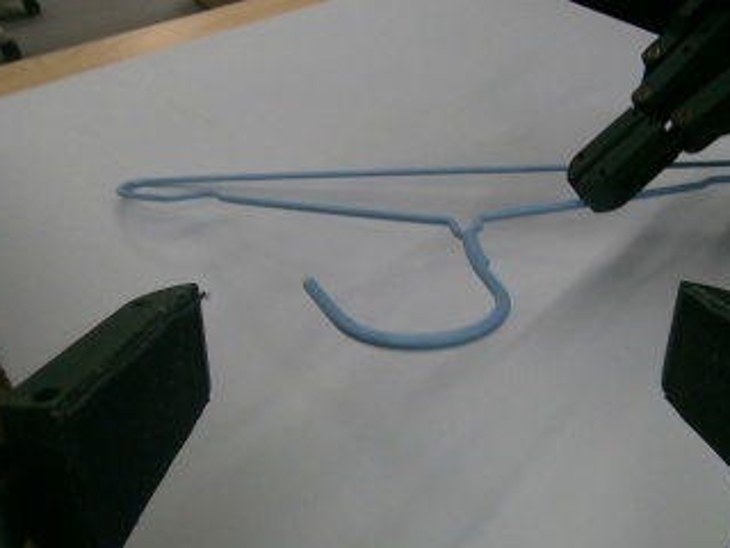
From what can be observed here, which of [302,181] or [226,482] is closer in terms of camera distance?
[226,482]

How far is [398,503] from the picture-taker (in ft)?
0.637

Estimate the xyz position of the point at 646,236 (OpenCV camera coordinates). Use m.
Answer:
(0.173, -0.023, 0.297)

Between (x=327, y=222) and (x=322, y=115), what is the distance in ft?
0.379

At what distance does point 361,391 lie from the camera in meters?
0.225

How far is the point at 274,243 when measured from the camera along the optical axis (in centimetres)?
28.4

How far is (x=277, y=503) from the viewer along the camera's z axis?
0.635 feet

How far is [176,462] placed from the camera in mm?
203

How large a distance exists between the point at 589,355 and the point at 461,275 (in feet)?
0.252

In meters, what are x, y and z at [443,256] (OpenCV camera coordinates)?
(0.045, -0.010, 0.282)

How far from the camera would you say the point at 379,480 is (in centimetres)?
20.0

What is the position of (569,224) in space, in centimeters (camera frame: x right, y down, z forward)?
(12.6, -3.0, 30.1)

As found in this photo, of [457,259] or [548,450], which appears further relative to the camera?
[457,259]

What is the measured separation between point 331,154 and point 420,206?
7.8cm

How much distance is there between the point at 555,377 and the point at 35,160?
0.339 metres

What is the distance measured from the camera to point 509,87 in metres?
0.407

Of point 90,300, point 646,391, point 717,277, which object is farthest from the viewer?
point 717,277

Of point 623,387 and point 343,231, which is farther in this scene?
point 343,231

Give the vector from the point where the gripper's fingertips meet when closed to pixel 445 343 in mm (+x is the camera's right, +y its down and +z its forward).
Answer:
(26, 27, 130)

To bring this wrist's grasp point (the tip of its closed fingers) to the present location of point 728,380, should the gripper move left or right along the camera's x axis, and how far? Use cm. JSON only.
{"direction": "right", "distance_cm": 4.3}

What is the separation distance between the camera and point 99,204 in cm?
30.1

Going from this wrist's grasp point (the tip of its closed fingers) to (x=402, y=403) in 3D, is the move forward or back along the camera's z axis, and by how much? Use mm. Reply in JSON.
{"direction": "forward", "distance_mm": 109}

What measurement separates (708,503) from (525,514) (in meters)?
0.077

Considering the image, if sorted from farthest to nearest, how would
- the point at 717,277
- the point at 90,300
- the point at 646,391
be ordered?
the point at 717,277 → the point at 90,300 → the point at 646,391

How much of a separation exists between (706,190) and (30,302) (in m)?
0.412

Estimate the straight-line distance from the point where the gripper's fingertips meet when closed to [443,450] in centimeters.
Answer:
11.8

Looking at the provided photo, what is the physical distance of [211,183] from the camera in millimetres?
317
